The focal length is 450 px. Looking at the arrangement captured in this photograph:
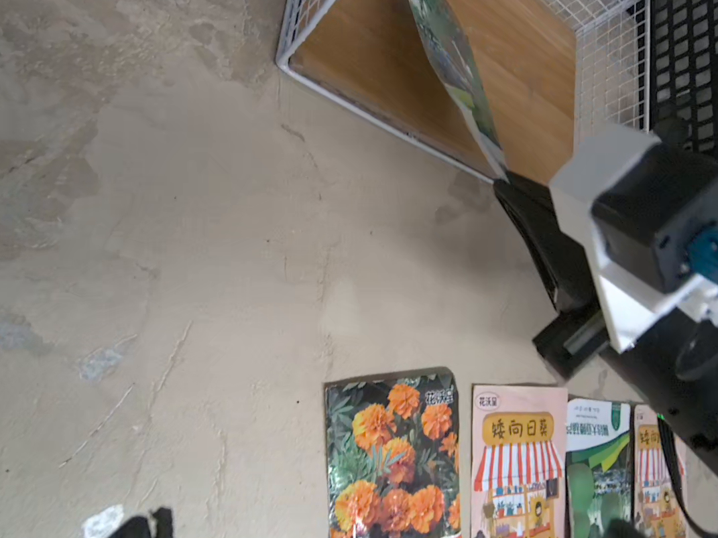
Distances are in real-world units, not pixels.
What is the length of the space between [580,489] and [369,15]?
408 millimetres

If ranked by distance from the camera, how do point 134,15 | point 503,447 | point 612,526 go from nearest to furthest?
point 612,526
point 134,15
point 503,447

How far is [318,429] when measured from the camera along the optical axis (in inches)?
10.65

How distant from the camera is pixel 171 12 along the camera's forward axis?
0.857ft

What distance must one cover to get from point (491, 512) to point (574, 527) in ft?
0.354

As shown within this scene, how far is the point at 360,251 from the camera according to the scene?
0.302 meters

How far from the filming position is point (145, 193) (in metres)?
0.240

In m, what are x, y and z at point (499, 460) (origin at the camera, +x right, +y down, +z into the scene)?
(0.110, 0.142, 0.344)

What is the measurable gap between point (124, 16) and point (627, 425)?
0.525m

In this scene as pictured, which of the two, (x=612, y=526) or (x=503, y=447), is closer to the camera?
(x=612, y=526)

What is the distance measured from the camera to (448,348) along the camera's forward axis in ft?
1.095

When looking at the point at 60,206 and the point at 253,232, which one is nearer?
the point at 60,206

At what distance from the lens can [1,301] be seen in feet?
0.663

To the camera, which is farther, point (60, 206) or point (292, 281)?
point (292, 281)

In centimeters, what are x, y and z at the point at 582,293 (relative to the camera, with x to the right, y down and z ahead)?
(10.5, 1.1, 20.5)

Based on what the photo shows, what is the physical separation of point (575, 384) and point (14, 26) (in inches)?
18.06

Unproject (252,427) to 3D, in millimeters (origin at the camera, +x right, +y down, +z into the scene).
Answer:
(-59, 82, 249)

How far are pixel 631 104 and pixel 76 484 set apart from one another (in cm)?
64.1

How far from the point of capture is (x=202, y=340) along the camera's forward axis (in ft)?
0.795

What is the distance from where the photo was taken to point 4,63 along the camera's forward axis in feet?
0.711

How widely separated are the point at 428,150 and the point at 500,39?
138mm

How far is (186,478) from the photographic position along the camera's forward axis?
0.228 meters

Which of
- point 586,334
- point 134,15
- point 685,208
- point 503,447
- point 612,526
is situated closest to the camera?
point 612,526
